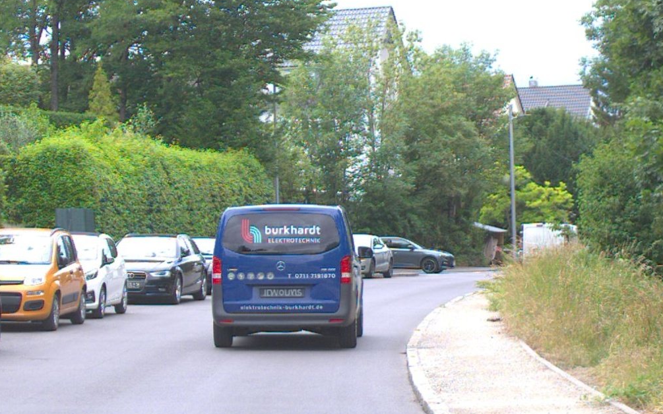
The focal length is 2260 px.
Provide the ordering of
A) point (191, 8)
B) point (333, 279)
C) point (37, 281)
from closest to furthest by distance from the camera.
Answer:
1. point (333, 279)
2. point (37, 281)
3. point (191, 8)

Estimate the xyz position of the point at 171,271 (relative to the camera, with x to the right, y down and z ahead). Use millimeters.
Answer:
(-3223, 1307, 45514)

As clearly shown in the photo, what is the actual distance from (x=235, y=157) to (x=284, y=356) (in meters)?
40.7

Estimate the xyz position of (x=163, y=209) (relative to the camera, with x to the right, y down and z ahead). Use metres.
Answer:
(-4.36, 0.06, 58.51)

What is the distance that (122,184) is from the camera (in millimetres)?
54529

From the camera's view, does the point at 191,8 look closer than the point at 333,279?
No

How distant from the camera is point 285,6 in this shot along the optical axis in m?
75.1

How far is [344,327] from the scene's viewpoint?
1120 inches

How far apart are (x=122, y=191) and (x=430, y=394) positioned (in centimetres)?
3361

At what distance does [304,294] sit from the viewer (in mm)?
28308

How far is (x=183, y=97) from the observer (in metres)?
75.6

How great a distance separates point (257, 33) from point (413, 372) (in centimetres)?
5029

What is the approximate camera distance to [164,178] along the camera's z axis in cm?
5905

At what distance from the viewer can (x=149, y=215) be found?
5693 cm

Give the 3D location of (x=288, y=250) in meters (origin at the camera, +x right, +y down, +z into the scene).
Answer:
(-0.53, 0.53, 28.14)

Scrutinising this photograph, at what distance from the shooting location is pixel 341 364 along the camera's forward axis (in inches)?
1027

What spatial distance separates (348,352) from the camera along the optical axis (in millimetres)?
27919

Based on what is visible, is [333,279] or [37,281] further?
[37,281]

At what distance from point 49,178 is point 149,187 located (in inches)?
142

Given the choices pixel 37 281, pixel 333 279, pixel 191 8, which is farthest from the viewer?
pixel 191 8

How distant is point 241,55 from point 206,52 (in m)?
3.85

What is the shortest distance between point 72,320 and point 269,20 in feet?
136
